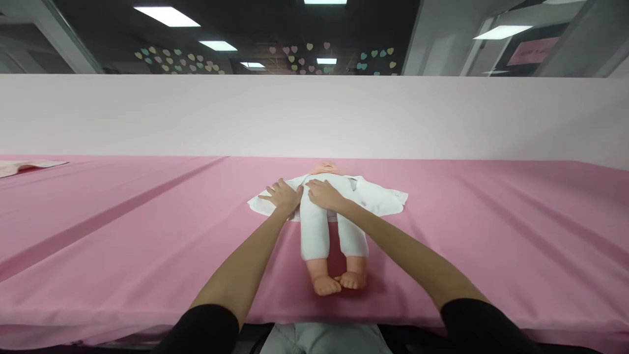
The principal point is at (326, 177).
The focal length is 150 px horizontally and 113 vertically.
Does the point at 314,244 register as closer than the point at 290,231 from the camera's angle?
Yes

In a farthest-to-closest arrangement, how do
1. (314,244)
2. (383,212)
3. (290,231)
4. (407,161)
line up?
1. (407,161)
2. (383,212)
3. (290,231)
4. (314,244)

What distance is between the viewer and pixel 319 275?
9.65 inches

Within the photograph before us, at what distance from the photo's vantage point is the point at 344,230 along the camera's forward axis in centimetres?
32.1

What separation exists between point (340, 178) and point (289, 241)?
28.9cm

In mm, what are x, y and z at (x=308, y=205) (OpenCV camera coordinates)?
(-44, 92, 382)

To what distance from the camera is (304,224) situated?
13.24 inches

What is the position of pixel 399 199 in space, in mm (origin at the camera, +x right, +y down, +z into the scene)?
(229, 89, 480)

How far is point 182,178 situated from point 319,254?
2.353 ft

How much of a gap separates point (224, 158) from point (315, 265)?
84.8cm

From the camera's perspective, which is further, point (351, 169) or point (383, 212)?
point (351, 169)

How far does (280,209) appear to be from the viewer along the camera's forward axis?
14.20 inches

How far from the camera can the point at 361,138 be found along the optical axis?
691 mm

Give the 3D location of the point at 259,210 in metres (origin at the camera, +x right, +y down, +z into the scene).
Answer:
(-0.188, 0.119, 0.428)

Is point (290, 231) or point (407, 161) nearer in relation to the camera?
point (290, 231)

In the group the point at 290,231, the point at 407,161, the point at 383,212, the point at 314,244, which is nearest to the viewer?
the point at 314,244

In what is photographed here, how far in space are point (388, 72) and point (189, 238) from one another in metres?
2.493

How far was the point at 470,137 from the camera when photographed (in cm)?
63.0

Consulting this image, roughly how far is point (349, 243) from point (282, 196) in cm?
21.9

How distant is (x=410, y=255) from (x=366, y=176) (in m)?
0.464

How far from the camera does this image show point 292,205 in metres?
0.380

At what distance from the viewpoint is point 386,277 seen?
0.276m

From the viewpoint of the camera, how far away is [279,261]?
306 mm
